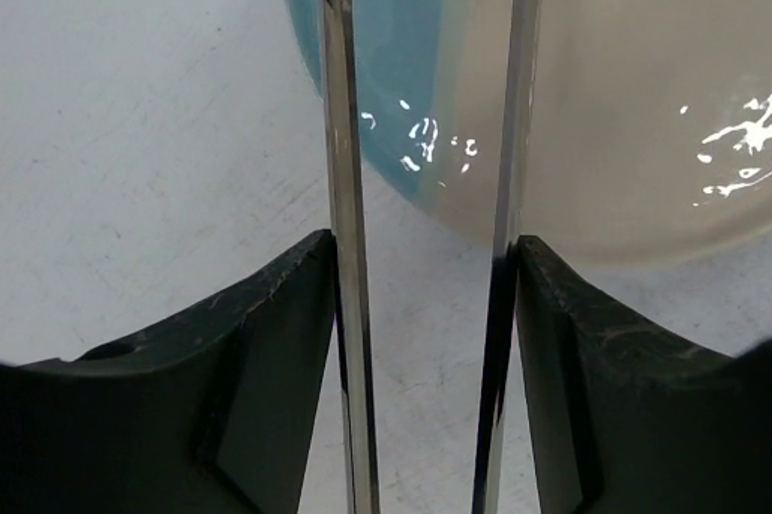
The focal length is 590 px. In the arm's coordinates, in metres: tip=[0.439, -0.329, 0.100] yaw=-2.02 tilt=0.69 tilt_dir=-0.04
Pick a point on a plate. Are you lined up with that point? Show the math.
Plate: pixel (738, 36)
Going straight down, the gripper lands at: (496, 178)
Gap right in the picture ≈ 0.075 m
Gap up in the picture ≈ 0.052 m
Picture right, in the arm's axes = (cos(yaw), sin(yaw)) = (cos(-2.02), sin(-2.02)) = (-0.434, -0.901)
Picture up, in the arm's axes = (-sin(yaw), cos(yaw)) = (0.901, -0.434)
Move = gap right * picture right + gap up * picture up = 0.075 * (-0.434, -0.901) + 0.052 * (0.901, -0.434) = (0.014, -0.090) m
New position = tip + move = (0.439, -0.329) + (0.014, -0.090) = (0.453, -0.419) m
Length of the move = sqrt(0.014^2 + (-0.090)^2) = 0.091 m
Lined up (within 0.02 m)? 0.091 >= 0.02, so no
